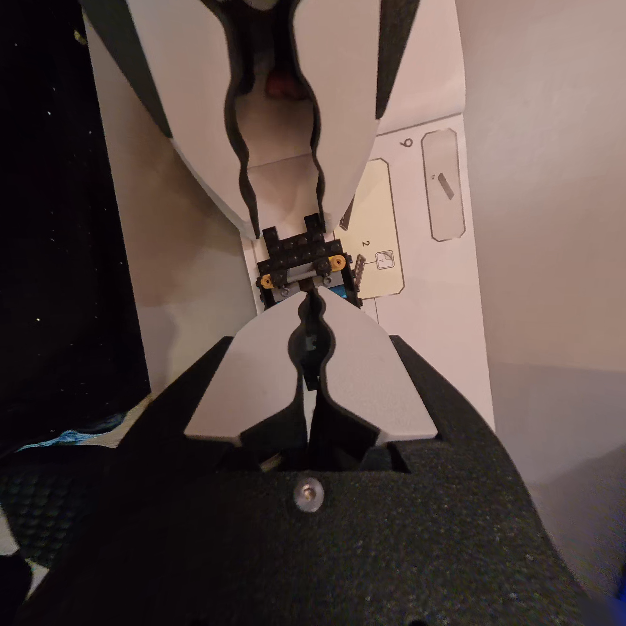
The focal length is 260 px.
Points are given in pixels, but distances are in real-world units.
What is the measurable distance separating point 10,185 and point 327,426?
23.1 centimetres

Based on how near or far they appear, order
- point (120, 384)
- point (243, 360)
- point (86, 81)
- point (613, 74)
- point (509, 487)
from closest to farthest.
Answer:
1. point (509, 487)
2. point (243, 360)
3. point (613, 74)
4. point (86, 81)
5. point (120, 384)

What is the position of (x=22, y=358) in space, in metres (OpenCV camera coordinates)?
(-0.201, 0.031, 0.182)

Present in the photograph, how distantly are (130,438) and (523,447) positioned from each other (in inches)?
7.91

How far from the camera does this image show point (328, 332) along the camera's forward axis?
0.319ft

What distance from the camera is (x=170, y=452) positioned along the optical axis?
6.0cm

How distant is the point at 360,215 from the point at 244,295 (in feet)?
0.275

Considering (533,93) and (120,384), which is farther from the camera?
(120,384)

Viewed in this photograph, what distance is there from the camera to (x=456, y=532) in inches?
1.76

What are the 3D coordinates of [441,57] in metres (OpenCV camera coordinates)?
(0.063, -0.125, 0.129)

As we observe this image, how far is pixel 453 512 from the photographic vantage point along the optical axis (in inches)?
1.85

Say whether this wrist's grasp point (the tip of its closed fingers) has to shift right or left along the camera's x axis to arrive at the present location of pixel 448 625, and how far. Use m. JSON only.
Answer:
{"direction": "right", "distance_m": 0.020}

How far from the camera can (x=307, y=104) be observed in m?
0.140

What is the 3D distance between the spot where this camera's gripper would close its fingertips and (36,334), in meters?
0.193

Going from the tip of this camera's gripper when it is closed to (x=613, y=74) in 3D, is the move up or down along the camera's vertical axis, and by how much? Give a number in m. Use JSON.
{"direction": "up", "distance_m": 0.103}

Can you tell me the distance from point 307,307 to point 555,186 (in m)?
0.141

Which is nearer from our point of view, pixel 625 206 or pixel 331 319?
pixel 331 319

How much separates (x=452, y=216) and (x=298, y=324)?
0.351 ft

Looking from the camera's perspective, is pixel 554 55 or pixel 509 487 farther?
pixel 554 55

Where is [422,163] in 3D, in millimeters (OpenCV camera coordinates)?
(58, -79, 139)

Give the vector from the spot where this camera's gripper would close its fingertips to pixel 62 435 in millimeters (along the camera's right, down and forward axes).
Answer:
(-305, 159, 177)

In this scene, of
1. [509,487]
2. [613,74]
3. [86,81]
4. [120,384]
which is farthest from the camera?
[120,384]

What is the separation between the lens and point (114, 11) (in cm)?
7.6

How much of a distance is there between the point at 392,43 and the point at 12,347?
26.5 cm

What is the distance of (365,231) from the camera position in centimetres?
14.8

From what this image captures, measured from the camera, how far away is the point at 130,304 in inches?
7.97

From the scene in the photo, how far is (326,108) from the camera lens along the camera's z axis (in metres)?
0.095
